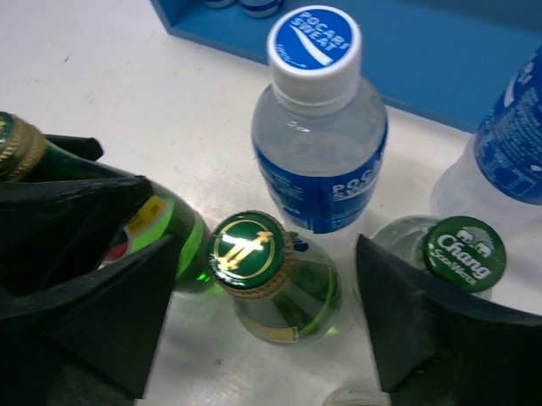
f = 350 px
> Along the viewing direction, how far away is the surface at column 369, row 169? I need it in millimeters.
~145 millimetres.
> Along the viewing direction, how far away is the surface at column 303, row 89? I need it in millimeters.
~109 millimetres.
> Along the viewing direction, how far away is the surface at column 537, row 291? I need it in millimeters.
~255 millimetres.
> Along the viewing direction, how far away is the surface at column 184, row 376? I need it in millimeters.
~275 millimetres.
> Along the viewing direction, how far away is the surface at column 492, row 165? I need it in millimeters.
~183 millimetres.
